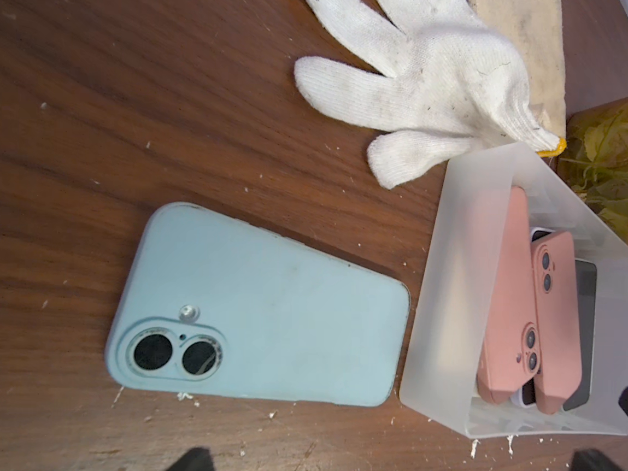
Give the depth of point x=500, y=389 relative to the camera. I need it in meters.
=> I'd estimate 0.254 meters.
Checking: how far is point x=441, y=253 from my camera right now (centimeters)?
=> Looks like 24.7 centimeters.
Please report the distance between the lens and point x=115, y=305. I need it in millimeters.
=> Around 172 millimeters.
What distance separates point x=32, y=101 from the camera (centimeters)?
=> It's 15.9 centimeters away.
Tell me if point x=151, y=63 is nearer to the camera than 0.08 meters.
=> no
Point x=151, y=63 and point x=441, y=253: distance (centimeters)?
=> Best guess: 19.1 centimeters.
